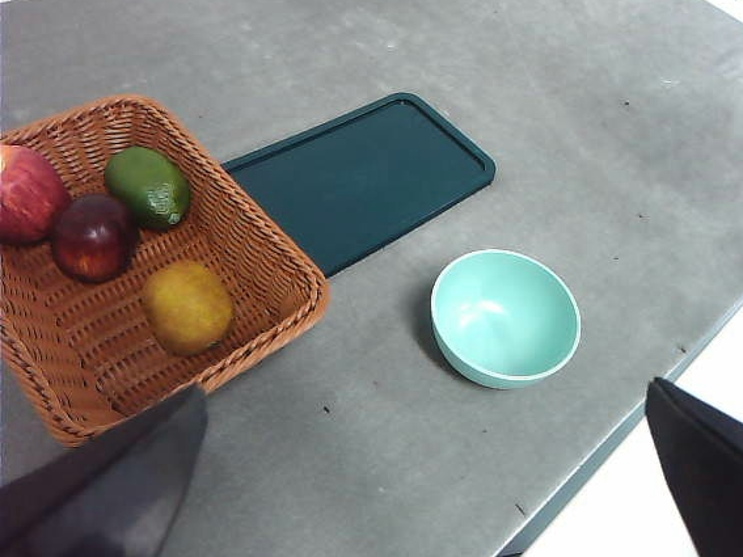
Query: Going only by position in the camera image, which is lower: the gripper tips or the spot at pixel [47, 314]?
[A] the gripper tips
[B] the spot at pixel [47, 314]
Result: A
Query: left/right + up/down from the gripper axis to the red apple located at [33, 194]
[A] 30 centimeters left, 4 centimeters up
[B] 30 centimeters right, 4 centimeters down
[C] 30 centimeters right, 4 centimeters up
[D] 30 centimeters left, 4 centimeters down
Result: D
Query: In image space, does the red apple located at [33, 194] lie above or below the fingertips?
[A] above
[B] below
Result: A
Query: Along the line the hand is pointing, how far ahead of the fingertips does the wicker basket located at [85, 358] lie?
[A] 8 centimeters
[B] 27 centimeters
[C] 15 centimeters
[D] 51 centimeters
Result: B
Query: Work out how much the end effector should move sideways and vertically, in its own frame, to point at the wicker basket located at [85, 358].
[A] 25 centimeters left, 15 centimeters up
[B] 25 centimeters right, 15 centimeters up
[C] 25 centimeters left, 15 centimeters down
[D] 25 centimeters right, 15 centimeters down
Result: C
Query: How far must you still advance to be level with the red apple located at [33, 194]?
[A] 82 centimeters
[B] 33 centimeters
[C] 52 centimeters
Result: B
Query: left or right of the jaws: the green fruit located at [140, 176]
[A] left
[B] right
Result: A
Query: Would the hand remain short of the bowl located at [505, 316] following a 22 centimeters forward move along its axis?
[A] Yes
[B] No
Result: A
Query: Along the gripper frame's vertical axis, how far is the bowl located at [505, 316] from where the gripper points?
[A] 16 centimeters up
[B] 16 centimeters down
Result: B
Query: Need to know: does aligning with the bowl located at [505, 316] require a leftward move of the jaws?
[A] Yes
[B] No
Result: B
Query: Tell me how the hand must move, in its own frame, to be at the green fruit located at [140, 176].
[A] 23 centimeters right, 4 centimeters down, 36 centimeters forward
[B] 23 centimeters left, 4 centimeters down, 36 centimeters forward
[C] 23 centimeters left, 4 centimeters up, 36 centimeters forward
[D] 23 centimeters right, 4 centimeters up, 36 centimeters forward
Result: B
